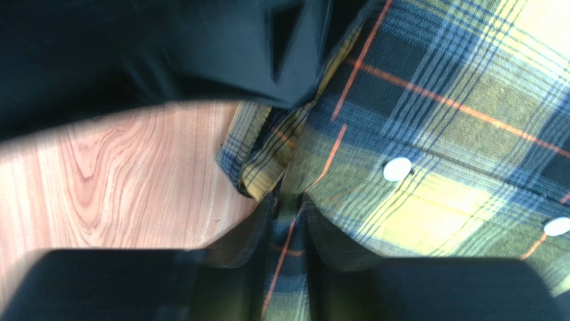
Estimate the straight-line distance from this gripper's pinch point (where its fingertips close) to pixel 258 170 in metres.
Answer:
0.04

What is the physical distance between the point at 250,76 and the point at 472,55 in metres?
0.15

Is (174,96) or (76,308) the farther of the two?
(174,96)

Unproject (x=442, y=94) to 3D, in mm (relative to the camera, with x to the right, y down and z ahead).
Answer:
(95, -42, 177)

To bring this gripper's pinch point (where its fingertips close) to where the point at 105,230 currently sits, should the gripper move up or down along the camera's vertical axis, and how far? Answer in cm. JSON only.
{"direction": "down", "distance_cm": 2.9}

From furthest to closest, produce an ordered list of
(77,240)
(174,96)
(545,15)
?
(77,240)
(545,15)
(174,96)

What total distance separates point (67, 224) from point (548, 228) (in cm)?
36.6

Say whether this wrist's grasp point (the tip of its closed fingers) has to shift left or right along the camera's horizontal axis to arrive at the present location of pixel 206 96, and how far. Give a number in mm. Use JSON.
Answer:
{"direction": "left", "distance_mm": 22}

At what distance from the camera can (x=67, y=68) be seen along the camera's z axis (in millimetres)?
46

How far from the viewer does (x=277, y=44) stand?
0.09m

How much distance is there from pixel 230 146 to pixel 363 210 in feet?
0.32

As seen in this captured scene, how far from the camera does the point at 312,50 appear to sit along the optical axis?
0.348ft

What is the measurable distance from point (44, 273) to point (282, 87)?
0.287 feet

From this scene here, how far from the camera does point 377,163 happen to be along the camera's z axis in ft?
0.60

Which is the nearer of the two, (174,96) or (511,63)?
(174,96)

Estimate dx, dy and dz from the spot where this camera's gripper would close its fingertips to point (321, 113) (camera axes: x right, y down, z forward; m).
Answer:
(0.019, -0.048, 0.018)

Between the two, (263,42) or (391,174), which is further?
(391,174)

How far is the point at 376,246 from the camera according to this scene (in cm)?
21.2

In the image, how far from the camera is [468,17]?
0.16 metres

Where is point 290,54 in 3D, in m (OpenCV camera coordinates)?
(0.001, -0.036, 0.097)

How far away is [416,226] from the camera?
213 millimetres

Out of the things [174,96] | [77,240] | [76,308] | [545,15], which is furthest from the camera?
[77,240]

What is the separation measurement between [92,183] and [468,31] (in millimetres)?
250

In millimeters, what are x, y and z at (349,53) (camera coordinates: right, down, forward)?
(34, -62, 164)

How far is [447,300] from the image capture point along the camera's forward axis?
3.0 cm

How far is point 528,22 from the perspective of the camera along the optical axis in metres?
0.17
